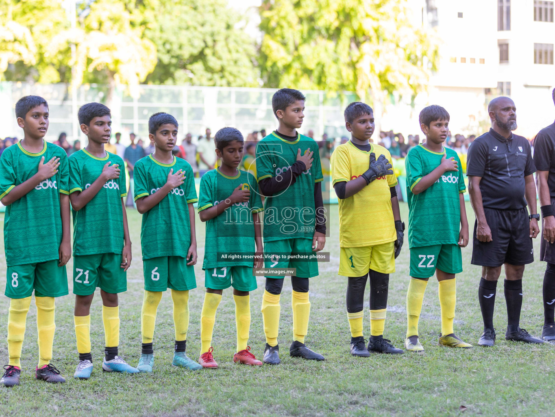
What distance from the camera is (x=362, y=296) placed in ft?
32.7

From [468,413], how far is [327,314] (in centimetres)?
552

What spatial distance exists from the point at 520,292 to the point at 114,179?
12.3ft

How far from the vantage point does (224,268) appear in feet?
31.0

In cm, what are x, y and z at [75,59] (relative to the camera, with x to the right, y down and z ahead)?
(-873, -641, 5328)

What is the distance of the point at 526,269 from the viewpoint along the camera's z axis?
16.8 meters

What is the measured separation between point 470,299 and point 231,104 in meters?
41.8

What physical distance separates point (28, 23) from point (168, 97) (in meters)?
7.31

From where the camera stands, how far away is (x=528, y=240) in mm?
10476

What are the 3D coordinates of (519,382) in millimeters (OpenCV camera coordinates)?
(1586, 1139, 8123)

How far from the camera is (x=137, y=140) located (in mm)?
42827

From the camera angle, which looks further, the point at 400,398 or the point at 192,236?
the point at 192,236

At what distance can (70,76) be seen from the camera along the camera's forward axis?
62.0 meters

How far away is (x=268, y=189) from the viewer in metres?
9.44

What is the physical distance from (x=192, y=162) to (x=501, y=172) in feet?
98.4

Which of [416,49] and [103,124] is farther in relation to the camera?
[416,49]

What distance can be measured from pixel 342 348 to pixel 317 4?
5117cm

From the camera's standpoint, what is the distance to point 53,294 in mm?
8627

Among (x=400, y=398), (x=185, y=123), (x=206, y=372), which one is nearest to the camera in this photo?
(x=400, y=398)

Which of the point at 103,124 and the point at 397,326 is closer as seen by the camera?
the point at 103,124

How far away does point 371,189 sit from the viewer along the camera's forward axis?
9.91 m

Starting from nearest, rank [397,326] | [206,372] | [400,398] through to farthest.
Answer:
[400,398] → [206,372] → [397,326]

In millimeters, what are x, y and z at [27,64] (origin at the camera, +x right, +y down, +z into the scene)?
(-10837, -6257, 53619)
